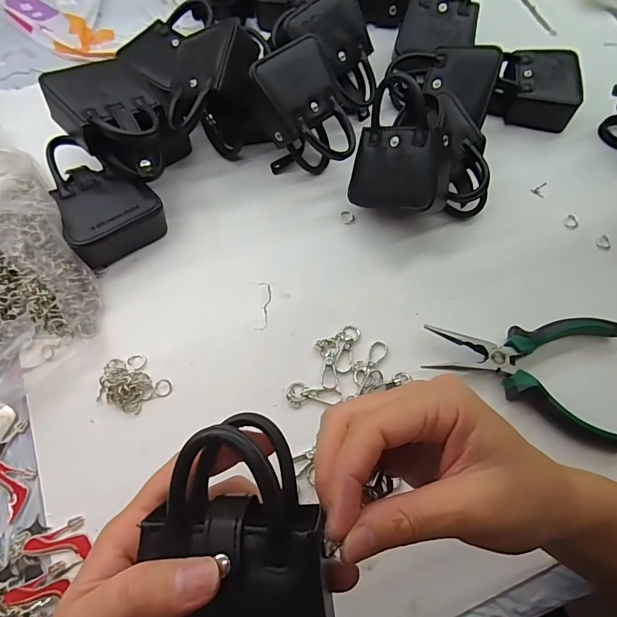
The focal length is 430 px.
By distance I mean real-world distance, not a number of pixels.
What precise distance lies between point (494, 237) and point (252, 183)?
0.23 m

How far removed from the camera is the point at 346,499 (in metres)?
0.16

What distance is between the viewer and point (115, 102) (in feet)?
1.12

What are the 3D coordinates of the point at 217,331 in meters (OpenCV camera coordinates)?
(-0.073, 0.019, 0.343)

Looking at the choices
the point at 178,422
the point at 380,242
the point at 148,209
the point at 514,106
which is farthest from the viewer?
the point at 514,106

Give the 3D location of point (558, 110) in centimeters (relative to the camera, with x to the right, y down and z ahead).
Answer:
(23.9, -18.9, 41.2)

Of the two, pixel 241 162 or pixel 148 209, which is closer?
pixel 148 209

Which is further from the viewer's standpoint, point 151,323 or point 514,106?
point 514,106

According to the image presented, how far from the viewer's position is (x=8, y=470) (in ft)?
0.97

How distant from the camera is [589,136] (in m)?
0.42

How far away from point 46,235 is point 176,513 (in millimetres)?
285

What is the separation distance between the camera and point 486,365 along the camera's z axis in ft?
1.05

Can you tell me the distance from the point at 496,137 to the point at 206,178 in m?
0.28

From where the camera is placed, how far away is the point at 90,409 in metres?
0.32

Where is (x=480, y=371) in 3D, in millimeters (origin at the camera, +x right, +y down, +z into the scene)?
(130, 48, 321)

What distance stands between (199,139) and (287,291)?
0.593ft

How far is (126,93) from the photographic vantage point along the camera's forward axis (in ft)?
1.14

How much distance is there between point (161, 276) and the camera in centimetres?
36.2

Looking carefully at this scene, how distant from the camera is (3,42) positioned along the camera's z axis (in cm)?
47.0

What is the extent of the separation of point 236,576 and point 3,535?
22.5 centimetres

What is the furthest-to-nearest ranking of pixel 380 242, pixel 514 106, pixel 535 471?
pixel 514 106, pixel 380 242, pixel 535 471

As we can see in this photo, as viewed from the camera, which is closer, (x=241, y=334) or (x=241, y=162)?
(x=241, y=334)

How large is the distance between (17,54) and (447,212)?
0.47m
